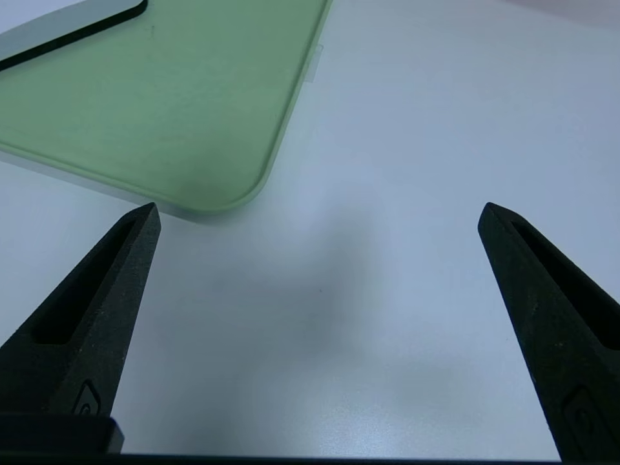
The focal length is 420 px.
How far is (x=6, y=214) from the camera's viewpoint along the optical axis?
0.749ft

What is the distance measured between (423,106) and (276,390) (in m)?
0.19

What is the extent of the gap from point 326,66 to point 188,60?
3.54 inches

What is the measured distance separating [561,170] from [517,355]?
119mm

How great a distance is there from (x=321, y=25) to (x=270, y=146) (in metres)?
0.10

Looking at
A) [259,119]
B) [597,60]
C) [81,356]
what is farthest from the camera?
[597,60]

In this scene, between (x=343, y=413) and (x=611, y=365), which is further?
(x=343, y=413)

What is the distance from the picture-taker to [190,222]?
237mm

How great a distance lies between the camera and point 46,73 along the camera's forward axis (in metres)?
0.26

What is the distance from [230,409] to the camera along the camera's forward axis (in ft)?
0.69

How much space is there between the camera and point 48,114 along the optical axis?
24.7 cm

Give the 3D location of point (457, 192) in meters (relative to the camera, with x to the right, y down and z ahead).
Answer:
(0.088, -0.024, 0.257)

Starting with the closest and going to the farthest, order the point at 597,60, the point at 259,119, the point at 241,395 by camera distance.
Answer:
1. the point at 241,395
2. the point at 259,119
3. the point at 597,60

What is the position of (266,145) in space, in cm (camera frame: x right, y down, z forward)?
(-2.7, -5.3, 25.3)

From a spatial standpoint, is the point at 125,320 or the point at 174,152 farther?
the point at 174,152

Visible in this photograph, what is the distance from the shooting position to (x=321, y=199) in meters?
0.25

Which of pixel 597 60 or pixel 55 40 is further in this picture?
pixel 597 60

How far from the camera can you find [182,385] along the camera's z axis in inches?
8.31

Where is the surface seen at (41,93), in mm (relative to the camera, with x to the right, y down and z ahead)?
(-168, -87, 251)

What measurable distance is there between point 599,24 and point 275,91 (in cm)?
23.3

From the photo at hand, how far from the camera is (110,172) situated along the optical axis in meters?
0.24

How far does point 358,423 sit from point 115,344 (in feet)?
0.53

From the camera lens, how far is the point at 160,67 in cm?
26.3
